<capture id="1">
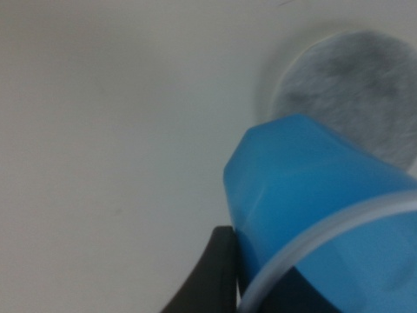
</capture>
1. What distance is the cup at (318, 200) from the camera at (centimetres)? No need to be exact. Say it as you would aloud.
Seventeen centimetres
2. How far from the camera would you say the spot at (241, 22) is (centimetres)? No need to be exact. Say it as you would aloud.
Twenty-two centimetres
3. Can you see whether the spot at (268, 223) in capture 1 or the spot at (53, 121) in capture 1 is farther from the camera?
The spot at (53, 121) in capture 1
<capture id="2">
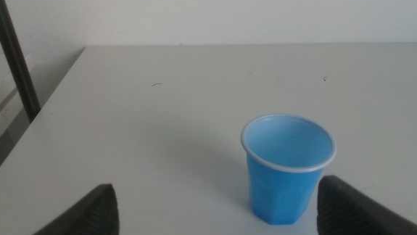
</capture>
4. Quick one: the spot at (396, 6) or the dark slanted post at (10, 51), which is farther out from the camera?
The spot at (396, 6)
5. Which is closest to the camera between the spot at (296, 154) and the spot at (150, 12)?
The spot at (296, 154)
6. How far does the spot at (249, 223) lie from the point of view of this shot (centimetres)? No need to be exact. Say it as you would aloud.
Twenty-nine centimetres
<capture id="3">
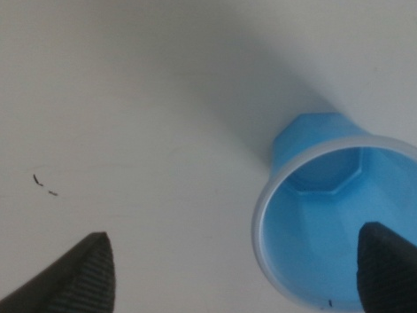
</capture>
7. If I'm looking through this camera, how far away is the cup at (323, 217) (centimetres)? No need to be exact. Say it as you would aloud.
Nineteen centimetres
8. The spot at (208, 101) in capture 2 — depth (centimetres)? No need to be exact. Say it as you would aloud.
Forty-seven centimetres
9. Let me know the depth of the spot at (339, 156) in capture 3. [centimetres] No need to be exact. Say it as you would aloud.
Twenty-one centimetres
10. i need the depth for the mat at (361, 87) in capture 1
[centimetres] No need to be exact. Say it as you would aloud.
Twenty-three centimetres
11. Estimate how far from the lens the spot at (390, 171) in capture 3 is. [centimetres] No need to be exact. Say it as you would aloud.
Nineteen centimetres
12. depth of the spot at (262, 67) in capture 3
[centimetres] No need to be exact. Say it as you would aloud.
Twenty centimetres
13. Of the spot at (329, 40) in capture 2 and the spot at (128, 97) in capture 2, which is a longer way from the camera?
The spot at (329, 40) in capture 2
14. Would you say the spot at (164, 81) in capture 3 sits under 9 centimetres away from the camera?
No
